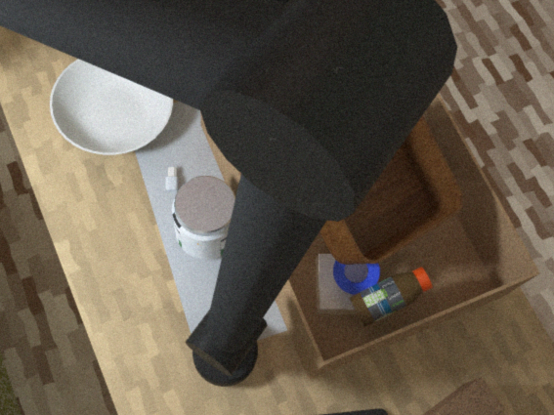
What's the camera depth reading for the spot at (37, 374)? (Unit: centimetres) Tell me briefly.
The camera is 143.6 centimetres from the spot at (37, 374).
Say the depth of the plug at (172, 181). (Unit: centimetres) Tell me briefly.
Depth: 95.5 centimetres.
I'm checking: the bowl at (106, 110) further than 160 centimetres from the camera? (yes/no)
No.
